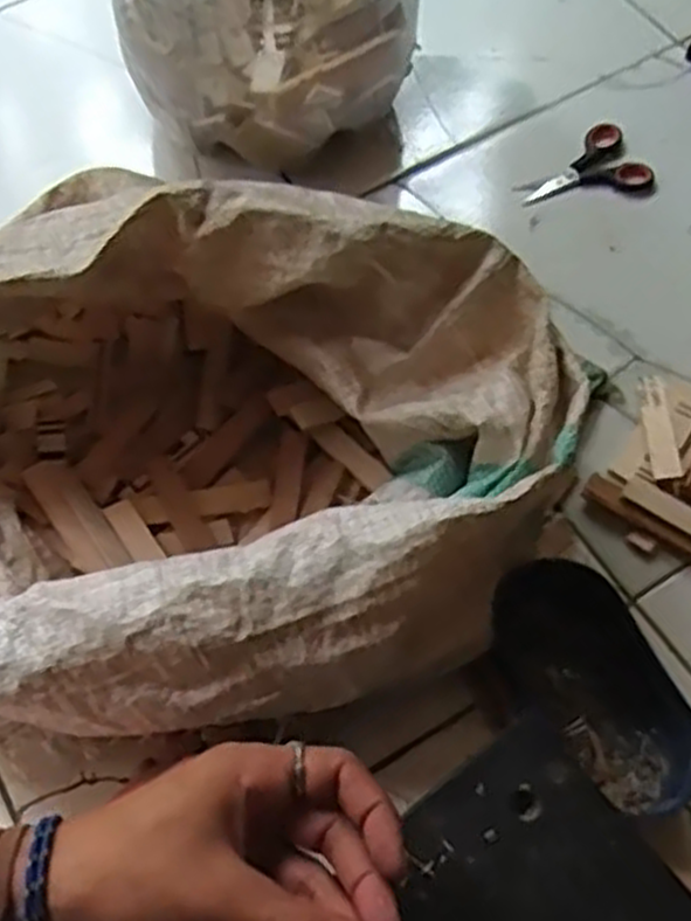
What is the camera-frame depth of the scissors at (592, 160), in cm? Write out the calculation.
Edge pixels: (516, 189), (655, 176)
Actual size across the view: about 12.0 cm
Size in pixels = sqrt((655 - 516)^2 + (189 - 176)^2) = 140 px
Focal length: about 920 px
Distance = focal length * actual size / size in pixels = 920 * 12.0 / 140 = 78.9 cm
